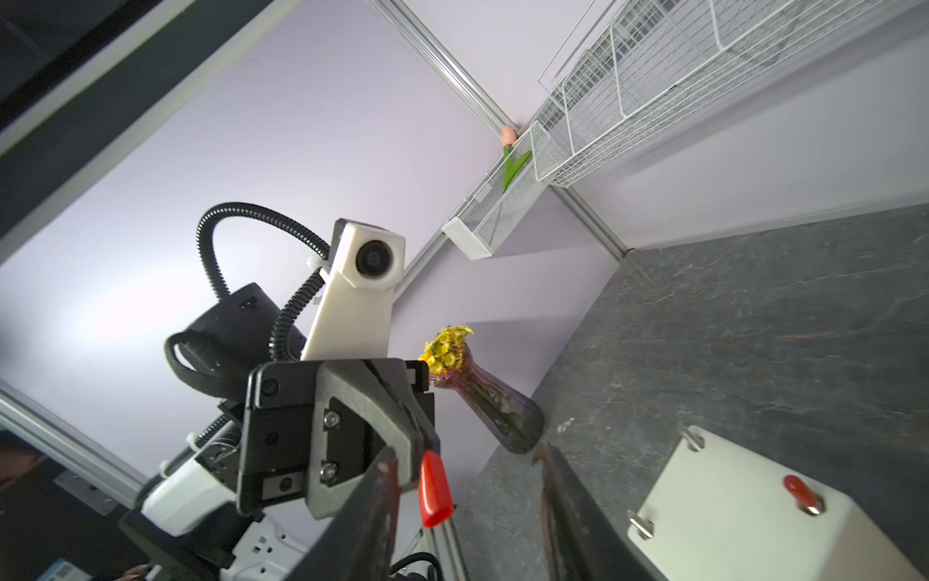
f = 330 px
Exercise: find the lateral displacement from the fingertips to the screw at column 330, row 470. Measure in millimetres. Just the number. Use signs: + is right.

-62

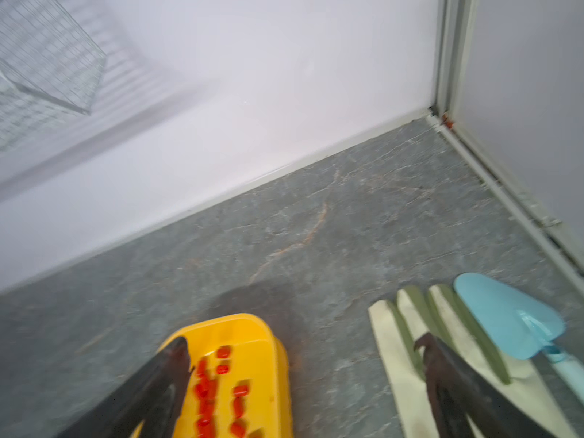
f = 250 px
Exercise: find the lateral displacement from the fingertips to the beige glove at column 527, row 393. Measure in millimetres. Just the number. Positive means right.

+198

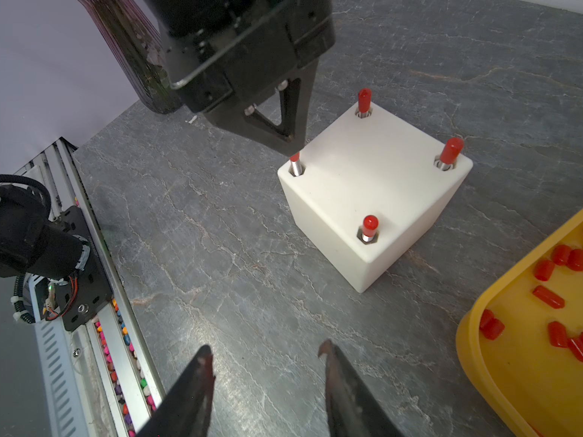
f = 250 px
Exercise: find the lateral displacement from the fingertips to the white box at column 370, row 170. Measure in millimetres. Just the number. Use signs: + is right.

+82

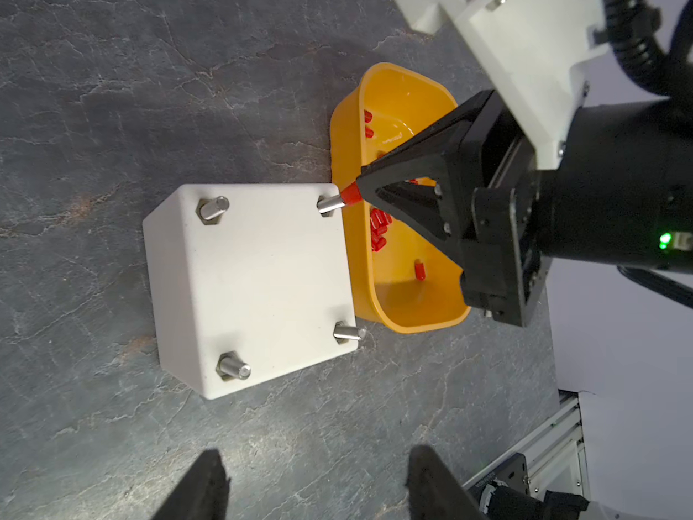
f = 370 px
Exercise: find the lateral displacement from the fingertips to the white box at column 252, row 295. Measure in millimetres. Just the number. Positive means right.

-33

